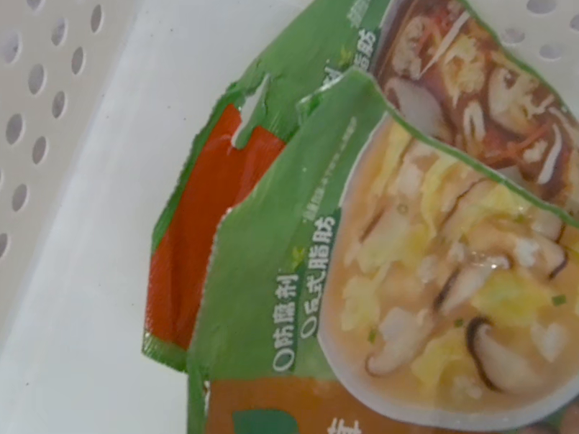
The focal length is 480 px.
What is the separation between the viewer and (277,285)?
105 millimetres

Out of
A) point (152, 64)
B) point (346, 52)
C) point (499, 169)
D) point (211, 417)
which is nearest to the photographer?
point (211, 417)

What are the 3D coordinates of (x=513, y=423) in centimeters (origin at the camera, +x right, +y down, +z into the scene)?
(6.3, 5.5, 13.8)

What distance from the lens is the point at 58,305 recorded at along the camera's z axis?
0.512 ft

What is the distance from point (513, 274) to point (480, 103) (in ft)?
0.158

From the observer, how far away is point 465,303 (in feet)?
0.443

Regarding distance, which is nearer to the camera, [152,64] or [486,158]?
[486,158]

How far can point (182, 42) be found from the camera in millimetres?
179

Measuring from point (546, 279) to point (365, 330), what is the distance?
56mm

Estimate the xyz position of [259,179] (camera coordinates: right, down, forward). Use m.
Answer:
(-0.007, -0.008, 0.109)

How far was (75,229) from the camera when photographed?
6.35 inches

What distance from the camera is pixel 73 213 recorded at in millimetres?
162

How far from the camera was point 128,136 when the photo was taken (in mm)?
170

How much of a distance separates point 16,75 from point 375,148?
0.304 feet

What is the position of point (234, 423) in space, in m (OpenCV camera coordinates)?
(-0.013, 0.043, 0.105)

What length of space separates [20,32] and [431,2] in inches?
4.41

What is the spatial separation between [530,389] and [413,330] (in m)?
0.039

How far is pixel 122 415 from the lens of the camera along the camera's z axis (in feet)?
0.499

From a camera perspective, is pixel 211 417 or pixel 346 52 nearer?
pixel 211 417

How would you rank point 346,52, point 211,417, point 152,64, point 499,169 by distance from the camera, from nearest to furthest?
point 211,417 < point 346,52 < point 499,169 < point 152,64

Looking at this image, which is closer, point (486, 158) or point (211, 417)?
point (211, 417)

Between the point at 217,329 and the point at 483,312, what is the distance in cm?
7.9

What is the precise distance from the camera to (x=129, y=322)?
15.8 centimetres
